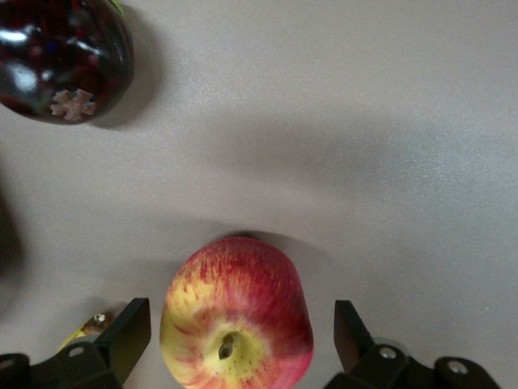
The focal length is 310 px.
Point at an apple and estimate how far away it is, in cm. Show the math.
Position in the image: (236, 331)
Edges: (162, 312), (307, 312)
Apparent span = 307 - 162 = 145 px
Actual span ~ 6.3 cm
Distance = focal length * actual span / apparent span = 310 * 6.3 / 145 = 13.5 cm
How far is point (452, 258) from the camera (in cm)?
18.8
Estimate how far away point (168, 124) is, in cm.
16.9
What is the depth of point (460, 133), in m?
0.170
